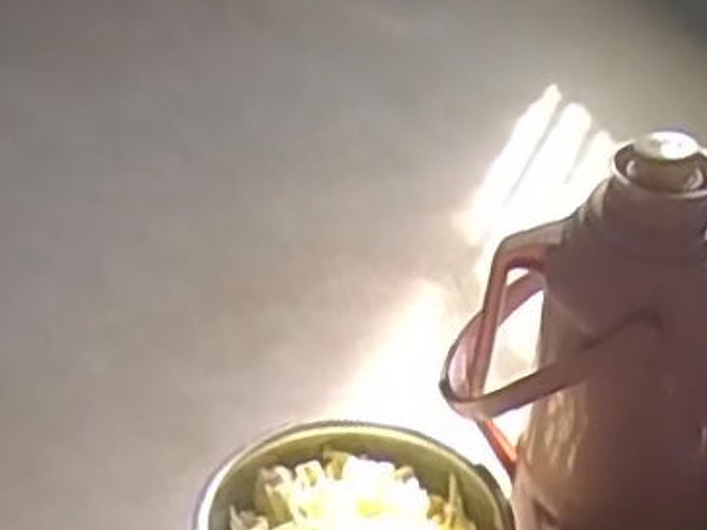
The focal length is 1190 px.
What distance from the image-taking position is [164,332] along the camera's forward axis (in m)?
1.18

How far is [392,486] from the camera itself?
0.96 metres

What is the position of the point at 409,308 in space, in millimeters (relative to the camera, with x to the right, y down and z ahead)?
(60, 47, 1266)

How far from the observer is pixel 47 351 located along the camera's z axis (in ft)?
3.75

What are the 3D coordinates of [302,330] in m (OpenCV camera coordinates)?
(-0.052, 0.067, 1.225)

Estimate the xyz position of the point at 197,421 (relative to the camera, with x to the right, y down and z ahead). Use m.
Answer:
(-0.147, 0.148, 1.130)

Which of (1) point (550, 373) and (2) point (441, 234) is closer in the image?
(1) point (550, 373)

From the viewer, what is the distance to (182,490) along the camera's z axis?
108.2 cm

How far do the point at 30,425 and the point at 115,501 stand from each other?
0.348 feet

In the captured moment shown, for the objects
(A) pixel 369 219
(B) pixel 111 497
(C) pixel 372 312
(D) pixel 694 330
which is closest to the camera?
(D) pixel 694 330

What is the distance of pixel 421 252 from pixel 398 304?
0.277 feet

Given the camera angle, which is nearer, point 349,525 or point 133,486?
point 349,525

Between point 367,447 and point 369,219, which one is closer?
point 367,447

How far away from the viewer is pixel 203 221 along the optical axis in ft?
4.62

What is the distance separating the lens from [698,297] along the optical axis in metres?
0.80

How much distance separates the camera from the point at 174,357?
3.821 ft

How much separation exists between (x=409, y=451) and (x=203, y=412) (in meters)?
0.23

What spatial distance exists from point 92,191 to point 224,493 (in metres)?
0.52

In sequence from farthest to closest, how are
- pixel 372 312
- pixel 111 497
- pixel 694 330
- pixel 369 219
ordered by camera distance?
pixel 369 219 → pixel 372 312 → pixel 111 497 → pixel 694 330

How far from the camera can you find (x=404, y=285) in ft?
4.29

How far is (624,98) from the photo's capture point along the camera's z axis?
1.73 meters

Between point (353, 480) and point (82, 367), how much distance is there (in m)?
0.31

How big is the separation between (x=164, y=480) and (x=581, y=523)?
39.1 cm
